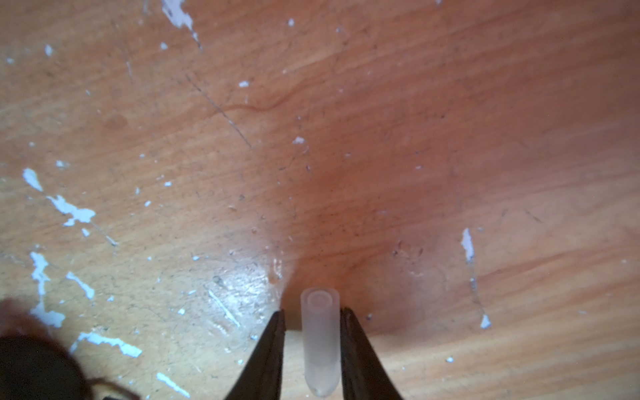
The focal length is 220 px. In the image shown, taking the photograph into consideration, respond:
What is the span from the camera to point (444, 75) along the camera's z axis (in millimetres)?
75

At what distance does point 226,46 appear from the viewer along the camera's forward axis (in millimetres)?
79

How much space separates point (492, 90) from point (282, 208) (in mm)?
83

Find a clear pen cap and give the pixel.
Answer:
(320,332)

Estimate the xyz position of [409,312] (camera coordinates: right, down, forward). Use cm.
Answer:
(4.0, 4.6, 9.3)

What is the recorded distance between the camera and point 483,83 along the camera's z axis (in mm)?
75

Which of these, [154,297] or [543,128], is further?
[154,297]

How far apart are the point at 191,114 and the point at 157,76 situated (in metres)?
0.017

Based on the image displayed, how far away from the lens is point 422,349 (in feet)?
0.314

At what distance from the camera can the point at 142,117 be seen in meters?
0.086

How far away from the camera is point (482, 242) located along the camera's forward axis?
8.5 centimetres

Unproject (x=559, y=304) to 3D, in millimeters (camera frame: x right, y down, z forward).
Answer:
(97, 41, 88)

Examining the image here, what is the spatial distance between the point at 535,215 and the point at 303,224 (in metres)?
0.086

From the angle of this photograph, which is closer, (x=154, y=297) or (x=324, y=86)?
(x=324, y=86)

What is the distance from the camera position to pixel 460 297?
9.0 cm

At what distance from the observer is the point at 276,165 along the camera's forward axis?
0.086 meters

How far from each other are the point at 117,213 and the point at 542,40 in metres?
0.166
